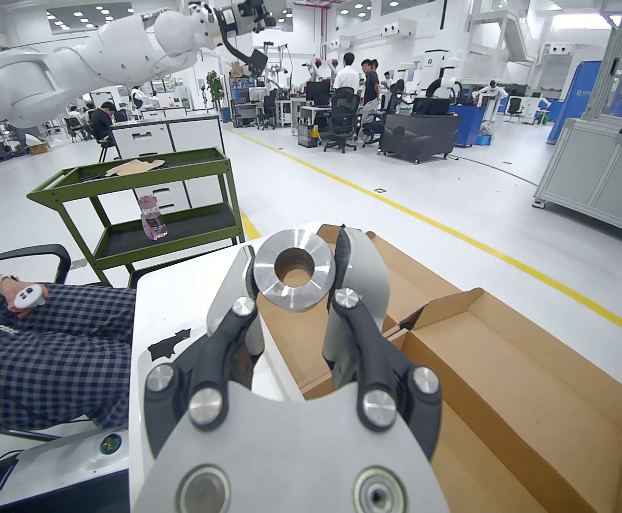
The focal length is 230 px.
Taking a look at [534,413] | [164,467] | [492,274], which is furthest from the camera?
[492,274]

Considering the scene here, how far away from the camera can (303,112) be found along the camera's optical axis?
4276 mm

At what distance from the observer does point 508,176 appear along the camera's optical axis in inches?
99.06

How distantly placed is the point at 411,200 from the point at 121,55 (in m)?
2.209

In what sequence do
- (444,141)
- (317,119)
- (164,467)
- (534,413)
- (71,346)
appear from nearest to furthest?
(164,467) → (534,413) → (71,346) → (444,141) → (317,119)

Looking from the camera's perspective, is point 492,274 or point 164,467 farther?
point 492,274

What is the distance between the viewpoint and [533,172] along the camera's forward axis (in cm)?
258.0

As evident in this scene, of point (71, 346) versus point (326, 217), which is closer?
point (71, 346)

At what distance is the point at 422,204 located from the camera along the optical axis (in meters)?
2.069

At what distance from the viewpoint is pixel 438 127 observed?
268.3cm

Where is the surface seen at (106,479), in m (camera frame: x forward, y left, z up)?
(0.445, 0.432, -0.516)

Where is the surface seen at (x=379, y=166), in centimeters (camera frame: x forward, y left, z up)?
(299.7, -100.8, 105.1)

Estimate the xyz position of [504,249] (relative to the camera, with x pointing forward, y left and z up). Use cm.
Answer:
(148.5, -136.9, -2.4)

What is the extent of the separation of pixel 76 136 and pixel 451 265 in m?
6.970

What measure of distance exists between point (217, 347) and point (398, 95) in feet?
13.108

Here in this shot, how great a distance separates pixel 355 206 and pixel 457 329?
5.858 feet

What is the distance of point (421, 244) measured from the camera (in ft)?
5.211

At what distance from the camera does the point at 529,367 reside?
14.02 inches

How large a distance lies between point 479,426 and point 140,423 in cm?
51.2

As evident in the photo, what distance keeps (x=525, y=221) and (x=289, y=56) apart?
578.1 cm

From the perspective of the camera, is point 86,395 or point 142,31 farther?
point 86,395

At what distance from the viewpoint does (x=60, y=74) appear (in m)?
0.388

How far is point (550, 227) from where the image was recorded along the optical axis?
5.409 feet
